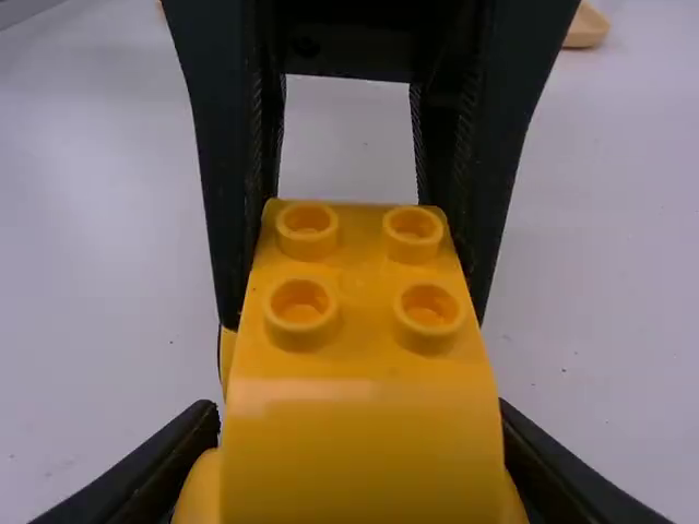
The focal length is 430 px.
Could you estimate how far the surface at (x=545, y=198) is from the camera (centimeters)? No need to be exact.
That's 19 centimeters.

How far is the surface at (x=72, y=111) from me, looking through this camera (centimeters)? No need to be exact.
Approximately 24 centimeters.

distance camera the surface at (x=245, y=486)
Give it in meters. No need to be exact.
The depth is 0.05 meters.

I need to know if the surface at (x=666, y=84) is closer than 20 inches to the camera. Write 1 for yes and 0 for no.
1

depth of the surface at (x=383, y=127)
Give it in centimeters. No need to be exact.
I'd say 24 centimeters.

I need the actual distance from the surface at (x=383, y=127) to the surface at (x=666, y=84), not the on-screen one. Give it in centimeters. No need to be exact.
Roughly 22 centimeters in a straight line.

